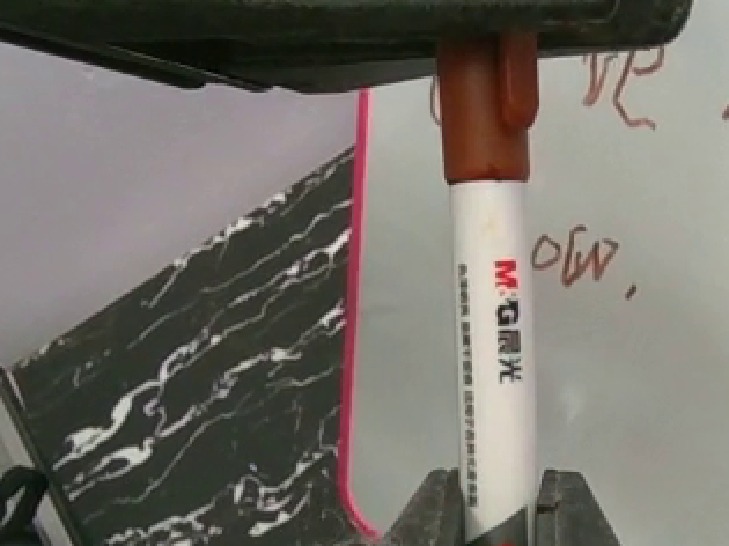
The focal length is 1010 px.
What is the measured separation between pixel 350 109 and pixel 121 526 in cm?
39.0

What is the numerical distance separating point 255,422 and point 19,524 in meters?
0.130

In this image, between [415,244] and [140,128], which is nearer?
[415,244]

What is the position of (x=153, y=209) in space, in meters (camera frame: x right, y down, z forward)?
(-0.150, -0.045, 0.790)

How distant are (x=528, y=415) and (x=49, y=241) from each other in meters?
0.682

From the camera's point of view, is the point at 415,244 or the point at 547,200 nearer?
the point at 547,200

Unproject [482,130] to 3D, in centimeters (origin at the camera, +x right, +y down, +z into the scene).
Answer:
(1.5, -1.8, 12.6)

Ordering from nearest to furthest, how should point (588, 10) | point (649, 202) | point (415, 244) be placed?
1. point (588, 10)
2. point (649, 202)
3. point (415, 244)

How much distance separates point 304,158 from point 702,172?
0.498 metres

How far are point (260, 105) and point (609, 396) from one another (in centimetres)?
49.5

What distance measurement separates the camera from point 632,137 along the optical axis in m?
0.344

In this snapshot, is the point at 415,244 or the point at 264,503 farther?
the point at 264,503

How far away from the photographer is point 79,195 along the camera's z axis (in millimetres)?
762

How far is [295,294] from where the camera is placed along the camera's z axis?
0.666 meters

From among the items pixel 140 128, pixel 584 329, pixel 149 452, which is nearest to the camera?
pixel 584 329

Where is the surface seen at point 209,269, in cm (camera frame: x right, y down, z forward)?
(-10.3, -0.1, 72.8)

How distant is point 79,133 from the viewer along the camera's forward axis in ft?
2.439

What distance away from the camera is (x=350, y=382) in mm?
460

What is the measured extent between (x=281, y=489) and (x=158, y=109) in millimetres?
334

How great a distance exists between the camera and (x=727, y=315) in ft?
1.051

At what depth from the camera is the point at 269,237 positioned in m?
0.729

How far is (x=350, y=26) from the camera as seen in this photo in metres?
0.123

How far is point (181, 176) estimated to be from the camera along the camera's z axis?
2.591ft
